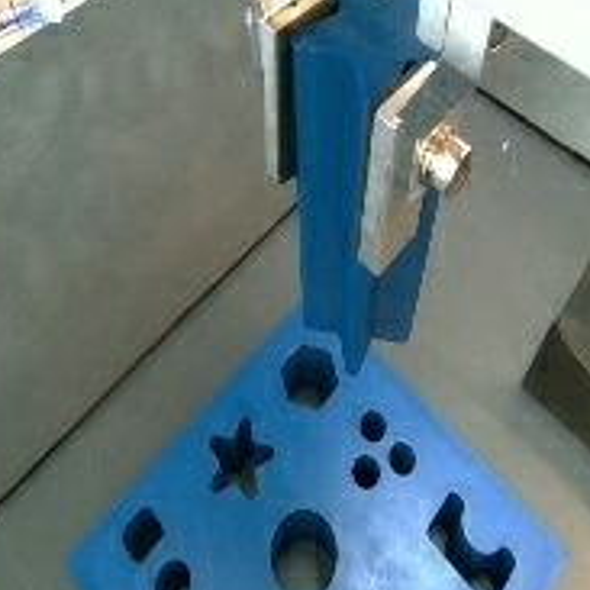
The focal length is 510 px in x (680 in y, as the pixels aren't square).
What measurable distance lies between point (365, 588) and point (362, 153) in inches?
9.83

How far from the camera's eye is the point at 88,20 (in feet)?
1.351

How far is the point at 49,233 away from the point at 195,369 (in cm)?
14.2

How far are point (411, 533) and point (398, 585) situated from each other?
0.026 metres

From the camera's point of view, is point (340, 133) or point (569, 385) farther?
point (569, 385)

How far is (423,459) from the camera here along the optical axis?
0.347 m

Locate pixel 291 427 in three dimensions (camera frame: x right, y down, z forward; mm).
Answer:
(-2, 71, 361)

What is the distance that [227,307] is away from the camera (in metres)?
0.470

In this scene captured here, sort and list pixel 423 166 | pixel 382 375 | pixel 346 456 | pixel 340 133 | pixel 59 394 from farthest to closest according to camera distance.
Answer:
pixel 59 394 > pixel 382 375 > pixel 346 456 > pixel 340 133 > pixel 423 166

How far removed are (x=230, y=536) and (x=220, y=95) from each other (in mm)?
295

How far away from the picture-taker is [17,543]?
0.377 metres

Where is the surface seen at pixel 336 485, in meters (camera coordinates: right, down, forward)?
(0.028, 0.097, 0.341)

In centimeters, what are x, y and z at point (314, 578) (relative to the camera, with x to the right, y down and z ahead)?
(1.4, 14.9, 35.2)

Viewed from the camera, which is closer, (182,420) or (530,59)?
(182,420)

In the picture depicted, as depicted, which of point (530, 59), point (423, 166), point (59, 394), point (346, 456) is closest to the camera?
point (423, 166)

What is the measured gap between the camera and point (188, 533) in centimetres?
32.9

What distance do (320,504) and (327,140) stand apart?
0.239m

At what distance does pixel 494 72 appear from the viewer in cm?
62.5

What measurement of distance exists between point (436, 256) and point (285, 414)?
0.707 ft

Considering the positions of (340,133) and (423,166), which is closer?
(423,166)

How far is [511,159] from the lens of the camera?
1.820 ft

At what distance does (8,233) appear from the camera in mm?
385

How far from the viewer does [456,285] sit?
0.477 metres
